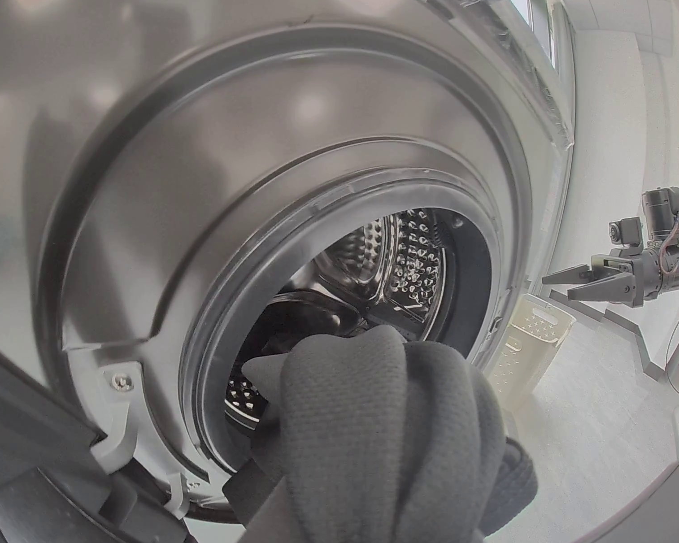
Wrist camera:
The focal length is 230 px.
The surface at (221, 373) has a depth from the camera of 4 in.
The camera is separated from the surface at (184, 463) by 4 in.
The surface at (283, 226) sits 3 in from the camera.
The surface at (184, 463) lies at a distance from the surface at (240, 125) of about 7 in.
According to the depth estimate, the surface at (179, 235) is 3 in from the camera.
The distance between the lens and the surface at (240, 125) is 3 in.
